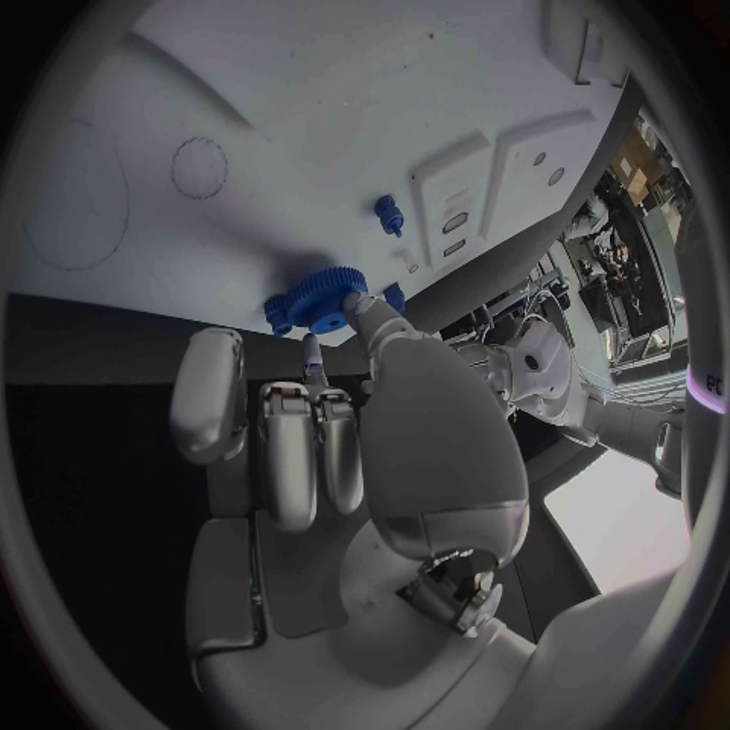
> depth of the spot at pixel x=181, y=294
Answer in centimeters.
9.2 cm
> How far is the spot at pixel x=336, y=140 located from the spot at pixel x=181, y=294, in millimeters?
109 mm
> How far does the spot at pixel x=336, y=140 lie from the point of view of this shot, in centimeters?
6.7 cm
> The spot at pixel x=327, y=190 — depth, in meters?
0.090 m
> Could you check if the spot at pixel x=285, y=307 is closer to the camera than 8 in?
yes
